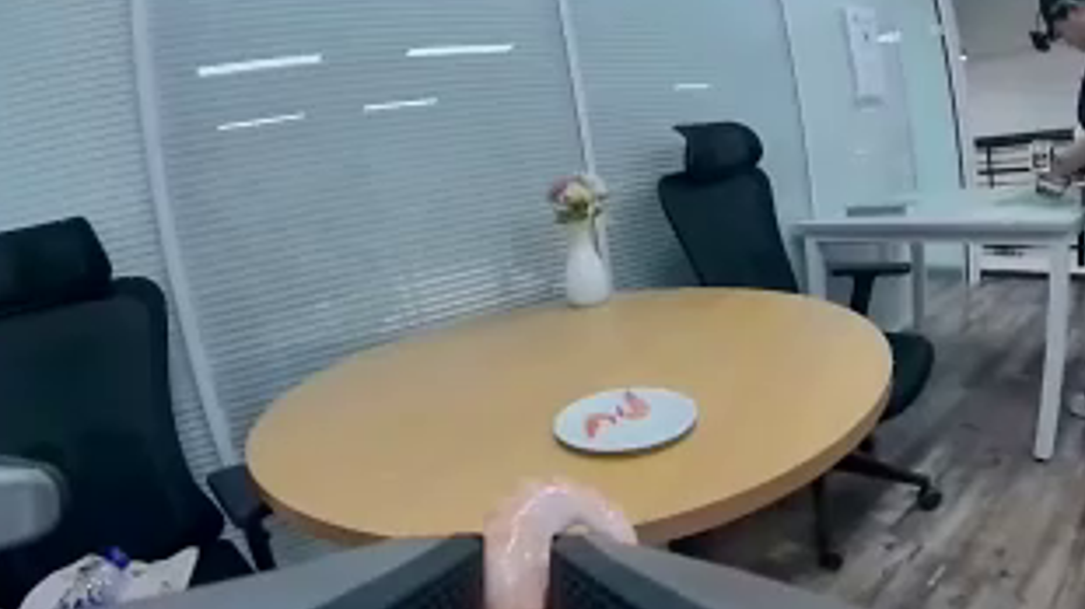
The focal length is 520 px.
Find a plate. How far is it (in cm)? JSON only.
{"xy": [624, 421], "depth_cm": 55.2}
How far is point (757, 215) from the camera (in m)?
1.55
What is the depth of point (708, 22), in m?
1.69
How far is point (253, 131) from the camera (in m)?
1.11
